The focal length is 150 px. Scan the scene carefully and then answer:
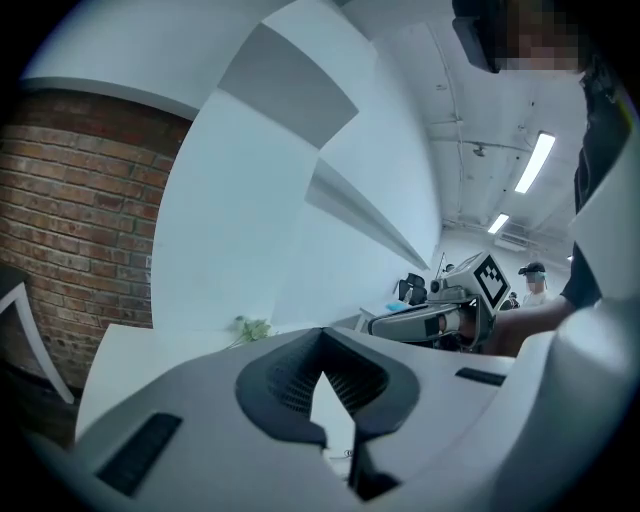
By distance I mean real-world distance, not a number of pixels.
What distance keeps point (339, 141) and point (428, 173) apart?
186.7 cm

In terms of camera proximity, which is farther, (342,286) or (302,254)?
(342,286)

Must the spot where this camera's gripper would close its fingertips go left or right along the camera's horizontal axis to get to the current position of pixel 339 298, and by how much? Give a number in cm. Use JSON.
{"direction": "right", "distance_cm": 15.6}

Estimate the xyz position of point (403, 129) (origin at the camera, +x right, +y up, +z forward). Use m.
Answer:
(0.746, 1.126, 1.011)

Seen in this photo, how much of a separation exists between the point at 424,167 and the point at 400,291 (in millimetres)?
1797

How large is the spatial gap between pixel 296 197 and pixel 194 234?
1.140ft

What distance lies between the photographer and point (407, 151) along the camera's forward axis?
1.126 metres

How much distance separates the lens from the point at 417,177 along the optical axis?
1397mm

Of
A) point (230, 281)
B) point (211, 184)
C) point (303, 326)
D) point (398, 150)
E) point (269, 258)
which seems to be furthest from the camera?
point (398, 150)

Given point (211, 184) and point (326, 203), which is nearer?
point (211, 184)

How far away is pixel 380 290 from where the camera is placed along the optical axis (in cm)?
176.5

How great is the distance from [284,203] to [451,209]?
180.63 inches

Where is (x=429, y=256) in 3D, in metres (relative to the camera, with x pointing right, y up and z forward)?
(2.211, -0.022, 2.656)

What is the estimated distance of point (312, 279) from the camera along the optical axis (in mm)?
953

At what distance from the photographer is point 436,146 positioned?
1.671 meters

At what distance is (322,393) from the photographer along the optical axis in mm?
337

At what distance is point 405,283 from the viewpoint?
6.876 ft

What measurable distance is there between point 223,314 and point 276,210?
0.398m

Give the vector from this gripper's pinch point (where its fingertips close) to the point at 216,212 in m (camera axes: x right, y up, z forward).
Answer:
(-0.295, 0.173, 0.255)

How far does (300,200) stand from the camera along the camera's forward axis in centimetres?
53.1

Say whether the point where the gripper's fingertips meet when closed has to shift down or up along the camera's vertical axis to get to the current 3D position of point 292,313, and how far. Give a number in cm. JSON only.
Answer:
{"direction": "down", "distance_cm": 31.4}

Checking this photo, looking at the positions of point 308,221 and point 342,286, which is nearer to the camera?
point 308,221

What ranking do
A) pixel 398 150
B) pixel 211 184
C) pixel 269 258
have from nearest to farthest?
pixel 211 184
pixel 269 258
pixel 398 150

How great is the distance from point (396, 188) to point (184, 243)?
4.461 feet

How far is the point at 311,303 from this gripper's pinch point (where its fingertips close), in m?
0.938

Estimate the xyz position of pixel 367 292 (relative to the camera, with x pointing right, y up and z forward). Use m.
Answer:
(0.508, -0.396, 1.543)

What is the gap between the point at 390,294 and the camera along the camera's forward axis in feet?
6.814
